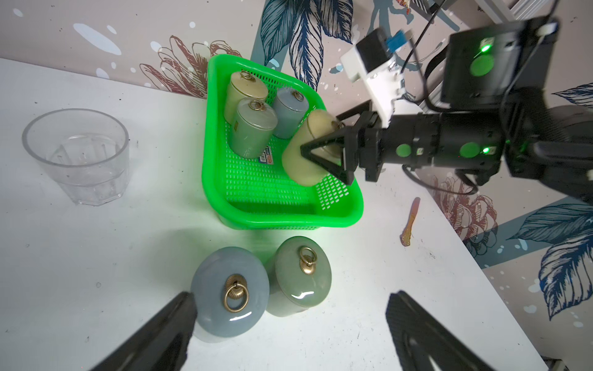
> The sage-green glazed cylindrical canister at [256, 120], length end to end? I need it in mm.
108 millimeters
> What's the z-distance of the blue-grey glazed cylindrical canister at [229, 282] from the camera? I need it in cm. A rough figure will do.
20 centimeters
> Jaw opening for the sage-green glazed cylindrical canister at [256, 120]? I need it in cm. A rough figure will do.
7 centimeters
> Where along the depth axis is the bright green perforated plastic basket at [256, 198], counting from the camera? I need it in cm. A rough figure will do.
39 centimeters
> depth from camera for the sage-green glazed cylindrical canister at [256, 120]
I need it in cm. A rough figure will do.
37 centimeters
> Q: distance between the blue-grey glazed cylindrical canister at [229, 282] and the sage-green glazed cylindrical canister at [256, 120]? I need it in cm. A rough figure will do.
26 centimeters
